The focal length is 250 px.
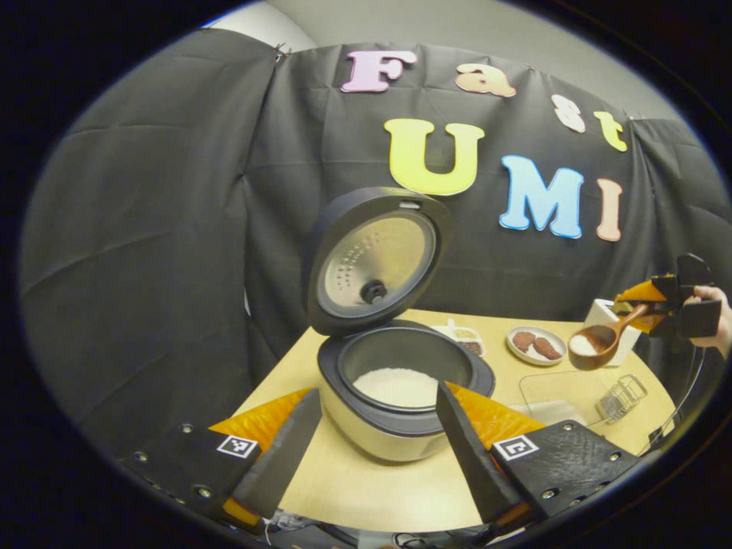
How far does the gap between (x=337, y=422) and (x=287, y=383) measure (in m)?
0.199

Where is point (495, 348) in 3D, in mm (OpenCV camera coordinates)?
(395, 259, 640)

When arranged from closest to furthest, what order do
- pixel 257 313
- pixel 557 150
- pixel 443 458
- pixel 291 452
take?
1. pixel 291 452
2. pixel 443 458
3. pixel 557 150
4. pixel 257 313

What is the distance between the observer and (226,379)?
808 millimetres

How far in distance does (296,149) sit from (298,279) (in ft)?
1.907

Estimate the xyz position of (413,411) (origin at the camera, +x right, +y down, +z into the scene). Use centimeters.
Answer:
(6.0, 20.5, 27.0)

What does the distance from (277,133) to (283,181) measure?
0.244m

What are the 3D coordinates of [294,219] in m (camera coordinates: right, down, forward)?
(-0.271, -0.238, 0.875)

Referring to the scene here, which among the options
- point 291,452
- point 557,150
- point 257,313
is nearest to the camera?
point 291,452

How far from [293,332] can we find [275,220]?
22.30 inches

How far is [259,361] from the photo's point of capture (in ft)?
3.406

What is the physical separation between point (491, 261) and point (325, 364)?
2.367ft

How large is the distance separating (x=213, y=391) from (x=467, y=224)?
4.009 ft

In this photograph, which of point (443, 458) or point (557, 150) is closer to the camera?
point (443, 458)

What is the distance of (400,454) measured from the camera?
0.872 ft

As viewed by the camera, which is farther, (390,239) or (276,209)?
(276,209)

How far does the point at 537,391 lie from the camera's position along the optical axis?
0.429 meters

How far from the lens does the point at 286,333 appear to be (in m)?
1.064

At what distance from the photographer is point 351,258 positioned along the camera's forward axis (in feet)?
1.169

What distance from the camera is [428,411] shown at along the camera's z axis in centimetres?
27.0

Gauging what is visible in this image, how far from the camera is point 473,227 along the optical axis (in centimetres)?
78.9

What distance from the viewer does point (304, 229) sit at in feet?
2.908

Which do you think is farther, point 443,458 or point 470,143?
point 470,143
